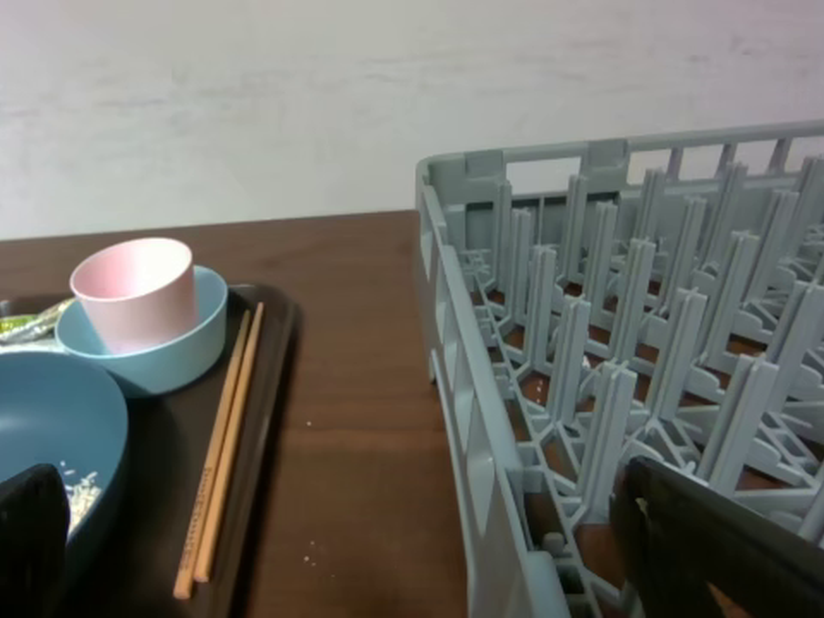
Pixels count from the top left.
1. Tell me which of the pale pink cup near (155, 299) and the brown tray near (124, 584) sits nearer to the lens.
The brown tray
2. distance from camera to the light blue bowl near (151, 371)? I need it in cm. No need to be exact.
36 cm
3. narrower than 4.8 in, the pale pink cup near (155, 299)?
Yes
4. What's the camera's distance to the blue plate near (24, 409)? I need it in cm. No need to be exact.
35 cm
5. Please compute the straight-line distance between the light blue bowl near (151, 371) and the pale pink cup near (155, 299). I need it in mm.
54 mm
